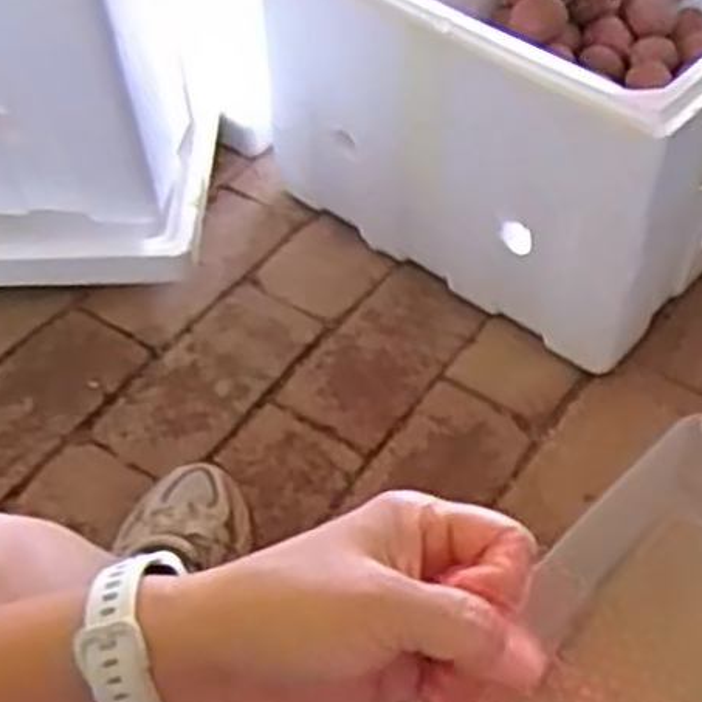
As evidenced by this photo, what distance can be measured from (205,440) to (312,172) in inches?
12.58

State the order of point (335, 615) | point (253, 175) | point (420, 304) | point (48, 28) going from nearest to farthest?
point (335, 615) → point (48, 28) → point (420, 304) → point (253, 175)

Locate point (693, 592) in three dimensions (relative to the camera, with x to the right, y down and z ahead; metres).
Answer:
(0.286, 0.202, 0.919)

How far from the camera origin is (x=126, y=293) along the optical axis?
111.9cm

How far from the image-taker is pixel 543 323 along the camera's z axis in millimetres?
1073

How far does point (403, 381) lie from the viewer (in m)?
1.098

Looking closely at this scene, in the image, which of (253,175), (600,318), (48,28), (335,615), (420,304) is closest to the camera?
(335,615)

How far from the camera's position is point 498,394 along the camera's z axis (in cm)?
108.4

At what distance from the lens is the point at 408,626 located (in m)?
0.332

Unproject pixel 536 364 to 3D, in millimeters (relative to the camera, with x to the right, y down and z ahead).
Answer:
(185, 14, 1089)

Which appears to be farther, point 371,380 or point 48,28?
point 371,380

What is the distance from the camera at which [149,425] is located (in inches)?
41.27

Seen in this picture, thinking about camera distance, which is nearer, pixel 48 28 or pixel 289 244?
pixel 48 28

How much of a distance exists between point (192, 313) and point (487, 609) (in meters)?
0.818

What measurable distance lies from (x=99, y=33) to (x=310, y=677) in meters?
0.691

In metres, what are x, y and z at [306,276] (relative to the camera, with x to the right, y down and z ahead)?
(-0.047, -0.079, 1.161)

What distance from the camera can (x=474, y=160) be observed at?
39.65 inches

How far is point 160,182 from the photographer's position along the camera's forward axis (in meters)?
1.047

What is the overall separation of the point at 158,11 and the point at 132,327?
31.0cm

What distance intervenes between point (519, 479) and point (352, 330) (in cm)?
22.8

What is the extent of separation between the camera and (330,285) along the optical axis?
1151 mm

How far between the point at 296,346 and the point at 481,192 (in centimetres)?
24.1
